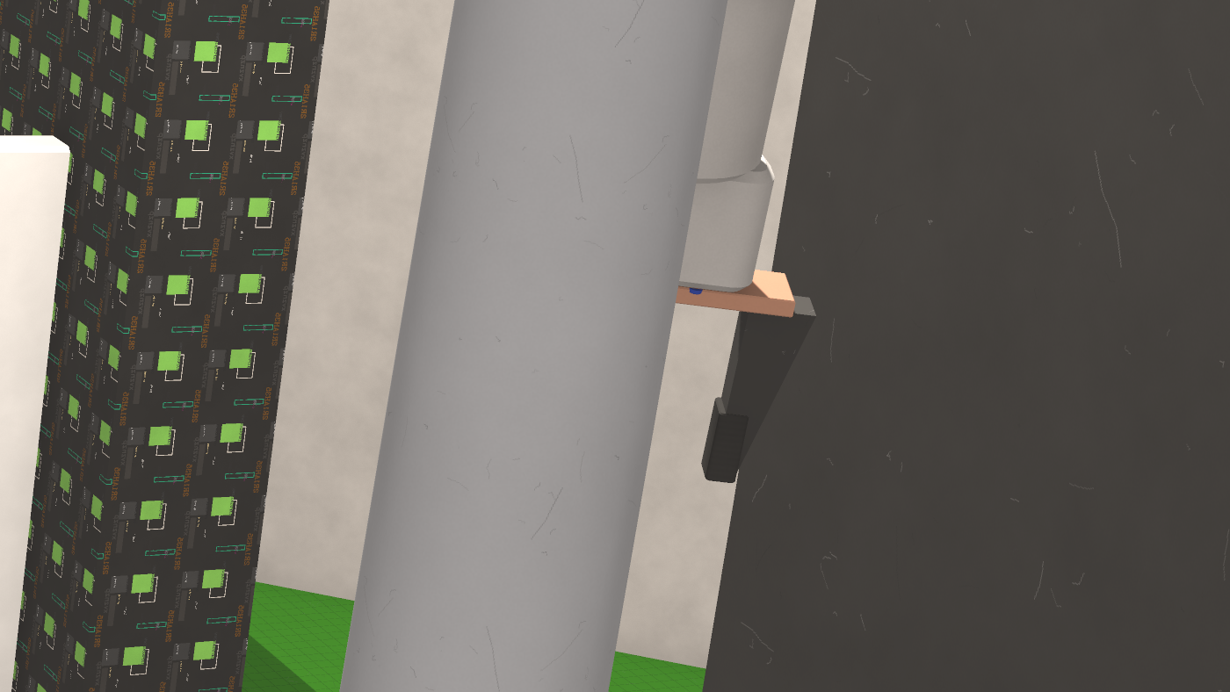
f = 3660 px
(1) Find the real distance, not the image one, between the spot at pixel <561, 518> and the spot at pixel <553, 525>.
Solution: 3mm
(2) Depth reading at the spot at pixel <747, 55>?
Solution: 1138mm
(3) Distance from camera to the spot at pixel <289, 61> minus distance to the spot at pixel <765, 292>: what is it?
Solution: 1587mm
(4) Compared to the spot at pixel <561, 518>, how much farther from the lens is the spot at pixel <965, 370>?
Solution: 550mm
